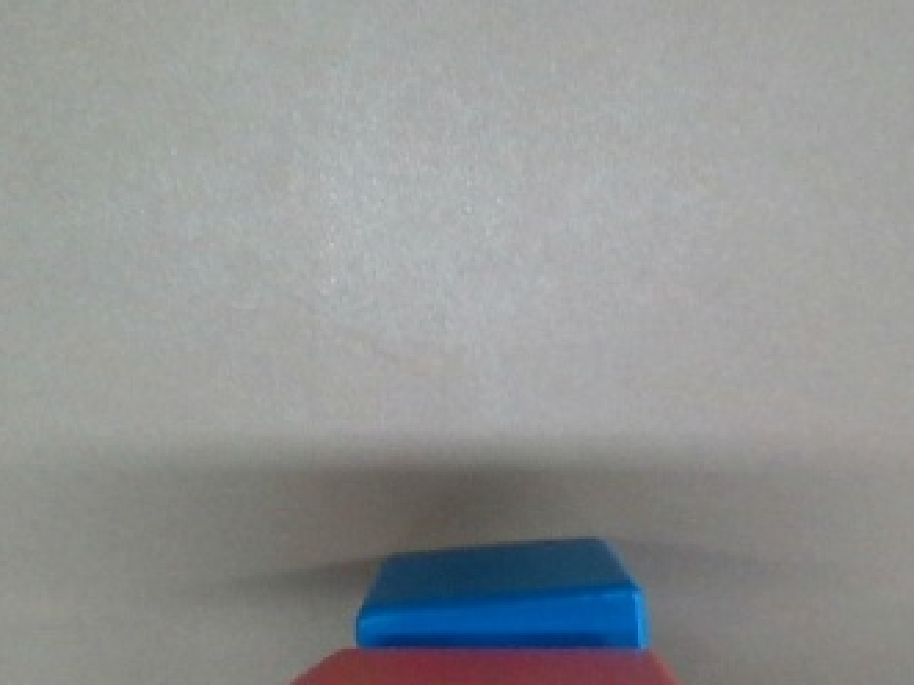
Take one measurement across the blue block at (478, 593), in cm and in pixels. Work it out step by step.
Real span ≈ 4.9 cm
Opposite edges: (371, 593), (642, 593)
Span in the image = 642 - 371 = 271 px
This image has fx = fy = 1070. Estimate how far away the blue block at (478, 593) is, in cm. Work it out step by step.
Distance = focal length · real span / span in the image = 1070 · 4.9 / 271 = 19.3 cm
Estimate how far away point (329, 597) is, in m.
0.227
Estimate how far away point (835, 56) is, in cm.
22.4
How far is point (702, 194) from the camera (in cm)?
22.5
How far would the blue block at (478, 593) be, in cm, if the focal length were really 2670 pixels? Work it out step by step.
Distance = focal length · real span / span in the image = 2670 · 4.9 / 271 = 48.3 cm
